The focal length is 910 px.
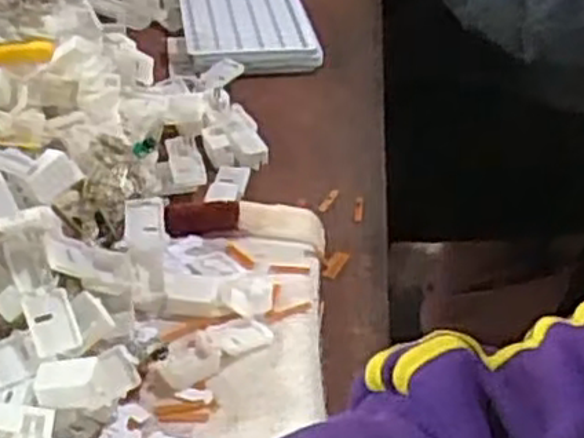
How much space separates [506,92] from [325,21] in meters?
0.208

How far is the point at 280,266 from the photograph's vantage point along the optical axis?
0.481 metres

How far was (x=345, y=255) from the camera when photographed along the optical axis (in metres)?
0.505

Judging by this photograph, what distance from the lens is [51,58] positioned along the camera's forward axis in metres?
0.562

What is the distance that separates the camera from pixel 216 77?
63.7 cm

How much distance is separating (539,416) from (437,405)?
0.119 feet

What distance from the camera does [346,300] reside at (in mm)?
479

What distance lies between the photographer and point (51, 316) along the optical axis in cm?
39.3

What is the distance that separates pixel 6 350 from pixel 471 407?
0.195m

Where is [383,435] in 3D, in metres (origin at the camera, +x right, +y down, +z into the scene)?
(0.031, 0.074, 0.324)

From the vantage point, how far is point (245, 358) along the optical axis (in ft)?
1.402

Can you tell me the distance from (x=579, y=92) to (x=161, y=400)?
599mm

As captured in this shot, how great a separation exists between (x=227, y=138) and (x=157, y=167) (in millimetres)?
51

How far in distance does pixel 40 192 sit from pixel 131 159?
9.5cm

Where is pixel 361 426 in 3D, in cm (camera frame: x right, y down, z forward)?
(2.4, 7.3, 33.1)

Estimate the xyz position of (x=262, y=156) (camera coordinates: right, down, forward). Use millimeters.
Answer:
(-19, -40, 566)

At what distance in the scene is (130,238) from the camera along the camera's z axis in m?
0.466

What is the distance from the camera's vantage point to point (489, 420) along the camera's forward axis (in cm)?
32.7
